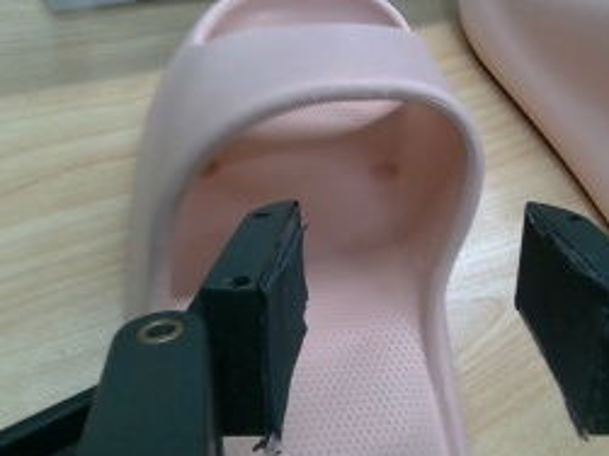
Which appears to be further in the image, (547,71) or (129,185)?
(547,71)

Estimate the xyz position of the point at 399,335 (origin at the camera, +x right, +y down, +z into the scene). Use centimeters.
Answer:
(3.3, 3.7, 17.6)

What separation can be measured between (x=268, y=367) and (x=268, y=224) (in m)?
0.030

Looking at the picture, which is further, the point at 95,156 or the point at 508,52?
the point at 508,52

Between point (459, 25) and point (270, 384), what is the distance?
0.891ft

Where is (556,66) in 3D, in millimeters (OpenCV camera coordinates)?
(117, -75, 234)

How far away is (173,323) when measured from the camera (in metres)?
0.079

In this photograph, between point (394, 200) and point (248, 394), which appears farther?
point (394, 200)

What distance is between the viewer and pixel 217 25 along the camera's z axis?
0.668ft

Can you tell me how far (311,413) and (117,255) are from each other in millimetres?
83

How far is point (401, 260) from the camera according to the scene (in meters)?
0.189

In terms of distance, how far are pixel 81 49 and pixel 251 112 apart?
0.516 feet

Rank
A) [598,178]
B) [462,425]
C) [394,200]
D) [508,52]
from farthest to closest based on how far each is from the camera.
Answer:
[508,52] > [598,178] > [394,200] > [462,425]

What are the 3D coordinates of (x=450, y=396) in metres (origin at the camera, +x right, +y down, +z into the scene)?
(0.048, 0.055, 0.166)

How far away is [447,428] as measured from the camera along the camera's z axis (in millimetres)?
161

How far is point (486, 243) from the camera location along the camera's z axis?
0.210 metres

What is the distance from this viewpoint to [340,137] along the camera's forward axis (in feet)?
0.653

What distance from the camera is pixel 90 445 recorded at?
5.9 cm

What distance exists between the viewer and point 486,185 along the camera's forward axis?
22.9cm

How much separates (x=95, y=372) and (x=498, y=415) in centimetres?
12.9

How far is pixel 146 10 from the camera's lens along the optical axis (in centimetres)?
25.6

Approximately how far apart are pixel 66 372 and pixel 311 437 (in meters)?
0.074

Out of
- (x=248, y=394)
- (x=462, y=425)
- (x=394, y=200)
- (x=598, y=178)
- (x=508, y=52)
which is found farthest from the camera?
(x=508, y=52)
